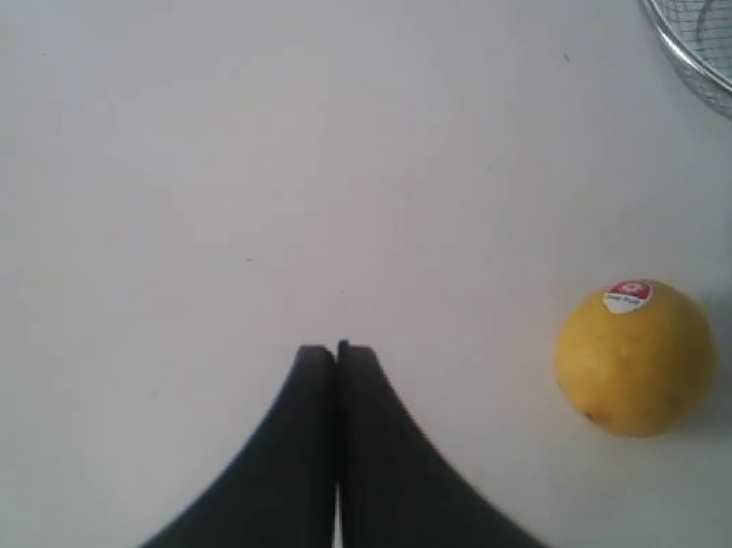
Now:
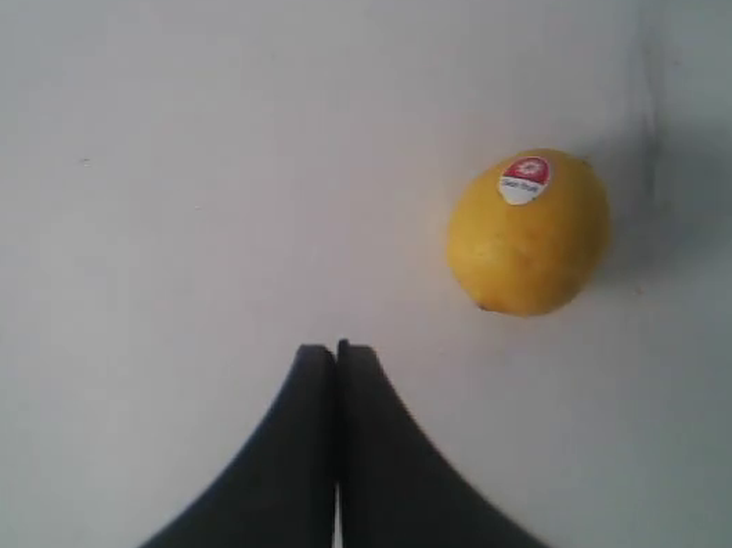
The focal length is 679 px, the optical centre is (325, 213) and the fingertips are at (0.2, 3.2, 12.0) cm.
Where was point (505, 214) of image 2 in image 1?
[608, 320]
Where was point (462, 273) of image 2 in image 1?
[566, 380]
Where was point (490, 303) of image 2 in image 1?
[594, 410]
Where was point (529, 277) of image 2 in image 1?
[630, 379]
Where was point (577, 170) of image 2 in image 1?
[678, 298]
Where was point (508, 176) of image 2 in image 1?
[612, 292]
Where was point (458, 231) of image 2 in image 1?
[564, 340]
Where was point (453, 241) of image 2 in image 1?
[559, 349]
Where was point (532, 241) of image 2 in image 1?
[632, 344]
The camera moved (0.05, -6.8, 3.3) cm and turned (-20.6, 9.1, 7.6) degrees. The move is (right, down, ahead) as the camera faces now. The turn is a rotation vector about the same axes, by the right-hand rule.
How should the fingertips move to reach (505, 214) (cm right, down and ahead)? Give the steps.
In image 1: (608, 320)
Lens distortion: small
With the camera's turn undone = (608, 320) rotated by (20.6, -9.1, -7.6) degrees = (486, 44)
Parallax in y = 44 - 214 = -170 px
Pixels from centre = 44 - 213 = -169 px
Depth = (focal length * move down - pixels from centre * move ahead) / parallax = (679 * (-6.8) - (-169) * 3.3) / (-170) = (-4617.2 - (-557.7)) / (-170) = -4059.5 / (-170) = 23.9 cm
Right of the camera = (x - centre x) * depth / focal length = (505 - 325) * 23.9 / 679 = 6.3 cm
Down from the camera = (y - centre y) * depth / focal length = (214 - 213) * 23.9 / 679 = 0.0 cm
Offset = (right, down, depth) - fingertips = (6.3, 0.0, 23.9) - (0.2, 3.2, 12.0) = (6.1, -3.2, 11.9) cm
Is that point where the fingertips would close? no
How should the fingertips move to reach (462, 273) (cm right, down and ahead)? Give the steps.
In image 1: (566, 380)
Lens distortion: small
With the camera's turn undone = (566, 380) rotated by (20.6, -9.1, -7.6) degrees = (450, 106)
Parallax in y = 106 - 273 = -167 px
Pixels from centre = 106 - 213 = -107 px
Depth = (focal length * move down - pixels from centre * move ahead) / parallax = (679 * (-6.8) - (-107) * 3.3) / (-167) = (-4617.2 - (-353.1)) / (-167) = -4264.1 / (-167) = 25.5 cm
Right of the camera = (x - centre x) * depth / focal length = (462 - 325) * 25.5 / 679 = 5.1 cm
Down from the camera = (y - centre y) * depth / focal length = (273 - 213) * 25.5 / 679 = 2.3 cm
Offset = (right, down, depth) - fingertips = (5.1, 2.3, 25.5) - (0.2, 3.2, 12.0) = (4.9, -0.9, 13.5) cm
Is that point where the fingertips would close? no
